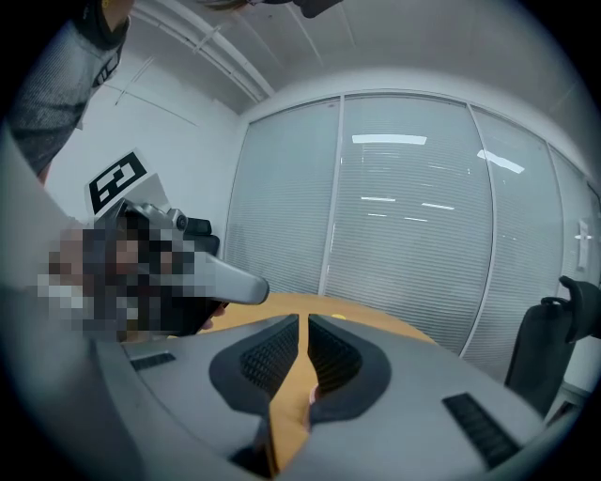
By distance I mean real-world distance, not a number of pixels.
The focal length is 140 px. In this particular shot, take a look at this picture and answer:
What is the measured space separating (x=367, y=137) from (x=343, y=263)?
93.7 centimetres

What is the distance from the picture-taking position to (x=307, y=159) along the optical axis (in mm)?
1056

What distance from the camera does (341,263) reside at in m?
0.924

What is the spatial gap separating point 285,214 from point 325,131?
0.771 meters

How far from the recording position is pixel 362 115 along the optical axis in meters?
0.866

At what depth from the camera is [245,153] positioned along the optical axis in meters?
1.370

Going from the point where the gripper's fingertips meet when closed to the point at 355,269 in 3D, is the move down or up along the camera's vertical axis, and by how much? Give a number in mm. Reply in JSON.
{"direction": "down", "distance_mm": 126}

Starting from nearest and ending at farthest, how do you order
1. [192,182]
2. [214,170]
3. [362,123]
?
[362,123] < [192,182] < [214,170]

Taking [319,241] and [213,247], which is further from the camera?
[213,247]

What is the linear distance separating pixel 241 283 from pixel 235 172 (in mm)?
1686

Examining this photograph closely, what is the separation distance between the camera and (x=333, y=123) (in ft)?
3.169

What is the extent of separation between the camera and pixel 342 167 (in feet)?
3.065

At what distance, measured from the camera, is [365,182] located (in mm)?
868

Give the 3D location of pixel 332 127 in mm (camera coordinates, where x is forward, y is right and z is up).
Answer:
(968, 252, 934)

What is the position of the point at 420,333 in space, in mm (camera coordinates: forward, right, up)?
(483, 555, -435)

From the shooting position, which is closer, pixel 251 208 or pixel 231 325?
pixel 231 325

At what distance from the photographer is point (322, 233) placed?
3.243 feet

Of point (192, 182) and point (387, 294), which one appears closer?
point (387, 294)

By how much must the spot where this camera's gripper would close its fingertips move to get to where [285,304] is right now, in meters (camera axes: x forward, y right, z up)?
(0.598, -0.082, -0.278)

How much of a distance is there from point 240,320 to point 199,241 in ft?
3.660

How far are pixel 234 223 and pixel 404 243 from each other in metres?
1.472

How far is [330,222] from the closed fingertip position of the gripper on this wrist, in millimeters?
893

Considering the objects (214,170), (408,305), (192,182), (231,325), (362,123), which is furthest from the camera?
(214,170)

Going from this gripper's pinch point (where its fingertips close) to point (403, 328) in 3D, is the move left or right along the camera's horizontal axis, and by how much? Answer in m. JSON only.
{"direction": "right", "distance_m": 0.499}

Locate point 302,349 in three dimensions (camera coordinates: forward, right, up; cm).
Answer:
(39.4, 0.2, -34.9)

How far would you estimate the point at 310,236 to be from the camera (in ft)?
3.373

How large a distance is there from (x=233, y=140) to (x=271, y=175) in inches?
37.14
